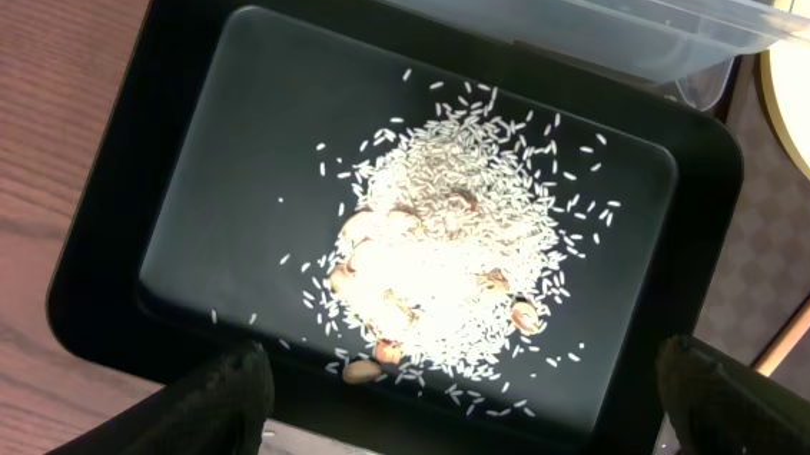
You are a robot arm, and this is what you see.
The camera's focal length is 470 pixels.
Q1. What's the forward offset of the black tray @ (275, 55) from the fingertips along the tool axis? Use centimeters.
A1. Counting only the direction the gripper points, the black tray @ (275, 55) is ahead of the jaw tips by 17.3 centimeters.

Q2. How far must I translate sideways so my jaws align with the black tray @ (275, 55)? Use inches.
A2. The off-center distance of the black tray @ (275, 55) from the gripper centerline is 3.7 inches to the left.

